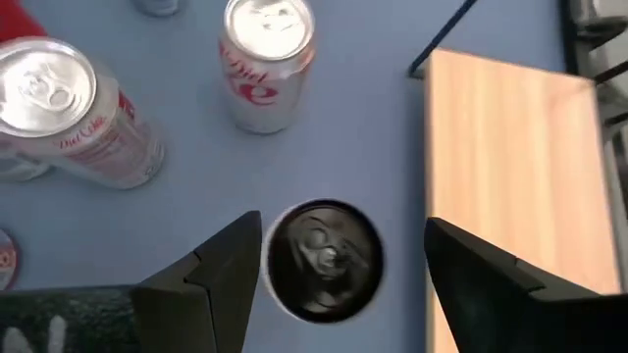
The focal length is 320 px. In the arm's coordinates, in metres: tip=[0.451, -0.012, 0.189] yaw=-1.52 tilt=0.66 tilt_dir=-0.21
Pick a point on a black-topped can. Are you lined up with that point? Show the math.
Black-topped can: pixel (321, 248)
Where the gripper would land if lowered straight down: (321, 242)
Gap right in the image ≈ 0.000 m
Gap up in the image ≈ -0.003 m
Image right, in the arm's axes = (cos(yaw), sin(yaw)) = (cos(-1.52), sin(-1.52)) = (0.051, -0.999)
Image up, in the arm's axes = (-sin(yaw), cos(yaw)) = (0.999, 0.051)
Move = gap right · image right + gap up · image up = 0.000 · (0.051, -0.999) + (-0.003) · (0.999, 0.051) = (-0.003, 0.000) m
Target = tip + move = (0.451, -0.012) + (-0.003, 0.000) = (0.448, -0.012) m
Length of the move = √((-0.003)² + 0.000²) = 0.003 m
Lined up (within 0.02 m)? 0.003 < 0.02, so yes
